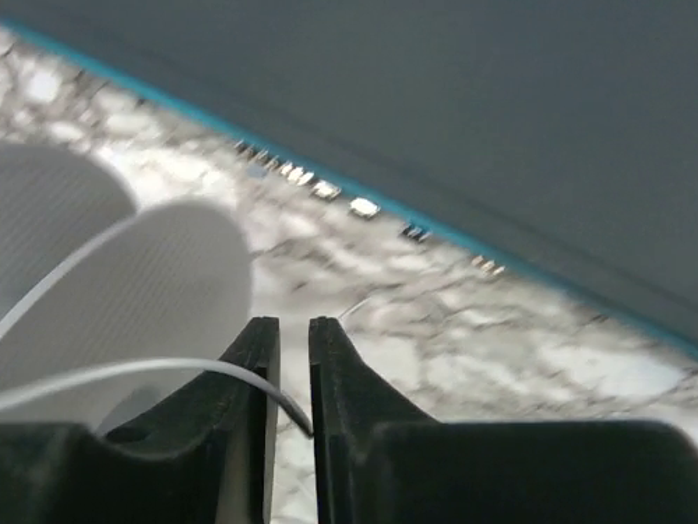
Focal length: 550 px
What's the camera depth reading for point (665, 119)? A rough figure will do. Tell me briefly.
Its depth is about 26cm.

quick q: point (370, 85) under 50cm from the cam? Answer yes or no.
yes

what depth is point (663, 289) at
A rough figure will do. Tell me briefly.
27cm or so.

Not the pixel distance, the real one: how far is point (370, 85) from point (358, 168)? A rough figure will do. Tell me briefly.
Approximately 4cm.

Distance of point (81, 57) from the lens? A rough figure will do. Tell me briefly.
Close to 28cm.

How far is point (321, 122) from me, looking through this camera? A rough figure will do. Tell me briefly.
Roughly 27cm from the viewpoint.

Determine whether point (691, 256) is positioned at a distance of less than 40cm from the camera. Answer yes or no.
yes

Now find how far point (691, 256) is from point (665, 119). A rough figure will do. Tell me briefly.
Close to 7cm.

